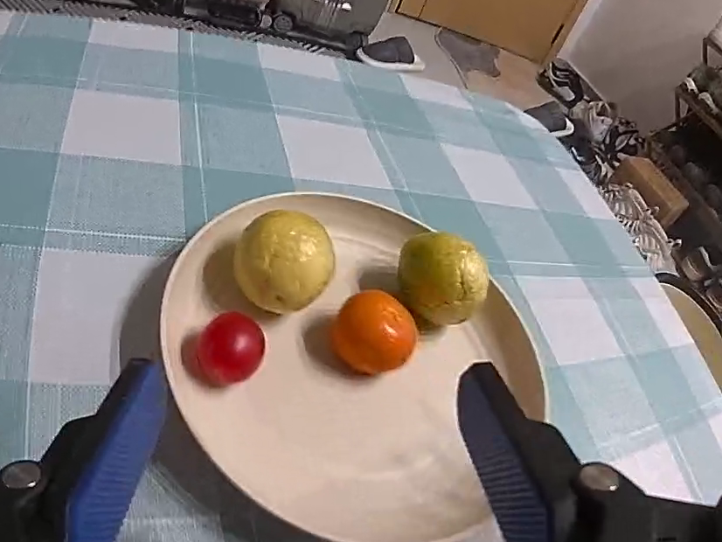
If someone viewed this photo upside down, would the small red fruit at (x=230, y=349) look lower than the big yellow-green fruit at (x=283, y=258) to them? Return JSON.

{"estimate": "no"}

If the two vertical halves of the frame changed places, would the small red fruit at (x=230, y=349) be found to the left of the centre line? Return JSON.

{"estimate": "no"}

